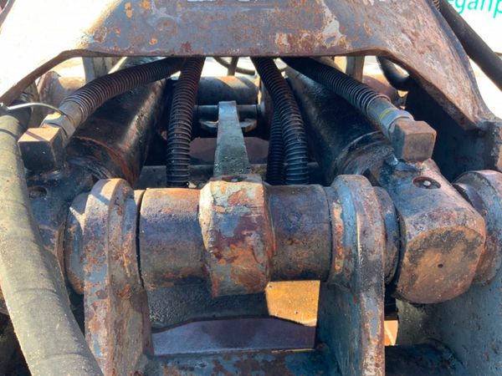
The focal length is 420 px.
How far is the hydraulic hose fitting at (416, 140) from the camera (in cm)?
56.1
